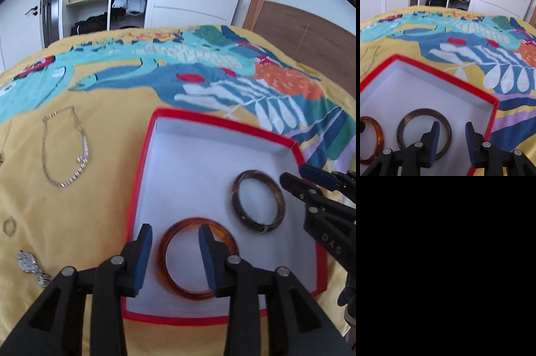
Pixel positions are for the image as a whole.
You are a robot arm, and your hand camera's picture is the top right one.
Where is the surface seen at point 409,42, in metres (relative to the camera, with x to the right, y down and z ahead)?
(-0.111, -0.131, 0.271)

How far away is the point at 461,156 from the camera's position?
0.115m

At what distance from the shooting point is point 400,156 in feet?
0.202

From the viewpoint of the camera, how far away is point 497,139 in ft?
0.429

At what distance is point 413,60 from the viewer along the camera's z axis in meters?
0.172

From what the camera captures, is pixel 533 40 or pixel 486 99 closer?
pixel 486 99

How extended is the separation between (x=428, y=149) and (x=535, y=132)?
0.182 meters

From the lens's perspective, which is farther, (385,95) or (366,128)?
(385,95)

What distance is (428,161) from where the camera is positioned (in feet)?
0.194

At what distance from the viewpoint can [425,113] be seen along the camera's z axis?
14.8cm

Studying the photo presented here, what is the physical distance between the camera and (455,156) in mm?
115

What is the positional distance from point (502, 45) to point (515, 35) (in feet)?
0.735

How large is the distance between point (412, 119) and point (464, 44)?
0.265 m

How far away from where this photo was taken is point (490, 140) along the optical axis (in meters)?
0.132

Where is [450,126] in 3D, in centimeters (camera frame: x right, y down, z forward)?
(0.3, 5.2, 13.5)

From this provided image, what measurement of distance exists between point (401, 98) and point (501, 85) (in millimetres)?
198

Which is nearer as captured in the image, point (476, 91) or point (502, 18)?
point (476, 91)
